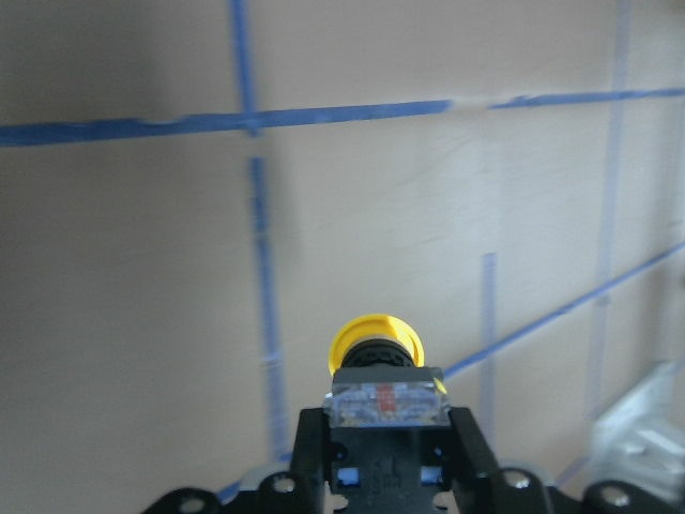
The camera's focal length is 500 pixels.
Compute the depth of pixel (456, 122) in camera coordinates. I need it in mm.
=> 420 millimetres, roughly.
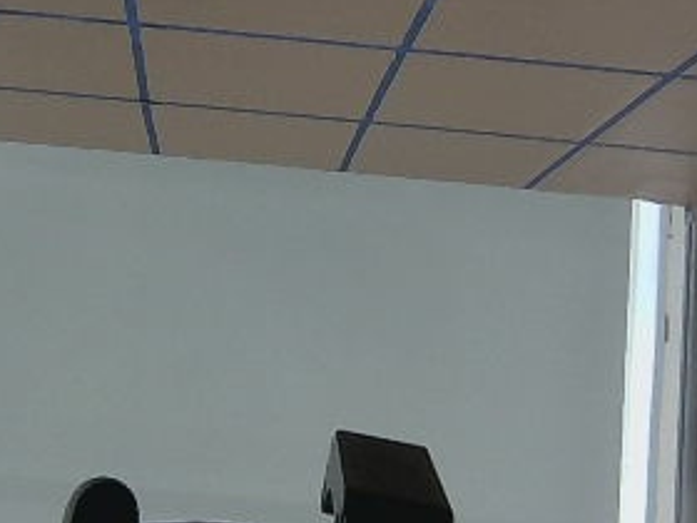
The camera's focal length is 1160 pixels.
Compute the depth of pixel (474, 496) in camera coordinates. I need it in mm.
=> 2477 millimetres, roughly.
